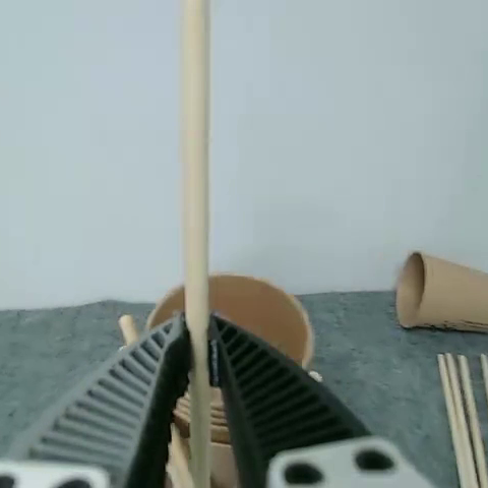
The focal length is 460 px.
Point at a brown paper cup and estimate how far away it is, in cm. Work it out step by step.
Pixel: (443, 294)
Endpoints: (454, 329), (458, 266)
Apparent size = √((458 − 454)² + (329 − 266)²) = 63 px
Physical size ≈ 5.4 cm
Distance = focal length × physical size ÷ apparent size = 460 × 5.4 ÷ 63 = 39.4 cm
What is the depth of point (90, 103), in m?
0.365
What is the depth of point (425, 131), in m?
0.391
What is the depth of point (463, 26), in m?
0.338
